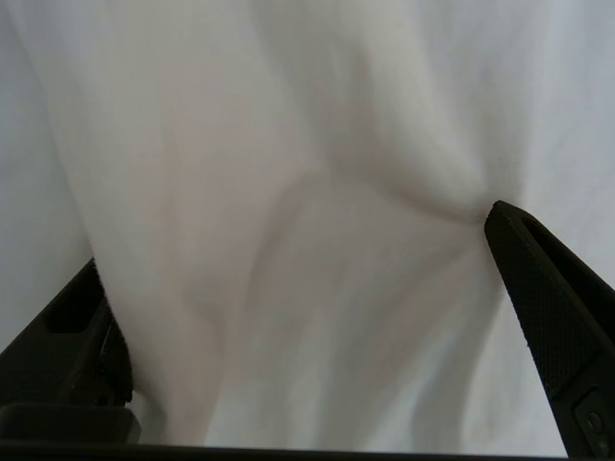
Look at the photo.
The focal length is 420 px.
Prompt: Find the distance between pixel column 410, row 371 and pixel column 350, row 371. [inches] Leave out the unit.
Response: 0.6

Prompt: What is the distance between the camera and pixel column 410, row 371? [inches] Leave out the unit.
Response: 4.1

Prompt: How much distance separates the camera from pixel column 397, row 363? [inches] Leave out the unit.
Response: 4.1

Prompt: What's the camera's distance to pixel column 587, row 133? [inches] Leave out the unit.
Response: 4.5

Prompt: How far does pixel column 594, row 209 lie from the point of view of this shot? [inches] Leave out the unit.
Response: 4.6

